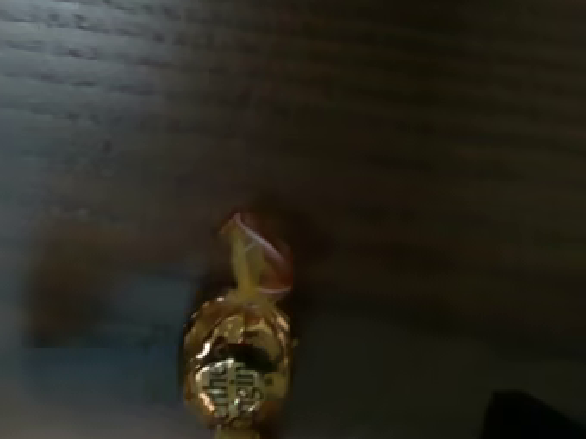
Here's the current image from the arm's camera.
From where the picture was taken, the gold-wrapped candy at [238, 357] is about 9.5 centimetres away.
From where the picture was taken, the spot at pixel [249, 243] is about 9.5 centimetres away.
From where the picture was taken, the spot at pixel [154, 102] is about 9.2 centimetres away.
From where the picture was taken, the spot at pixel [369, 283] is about 10.7 centimetres away.
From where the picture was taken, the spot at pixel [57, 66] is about 8.9 centimetres away.
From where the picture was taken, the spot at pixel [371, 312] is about 10.9 centimetres away.
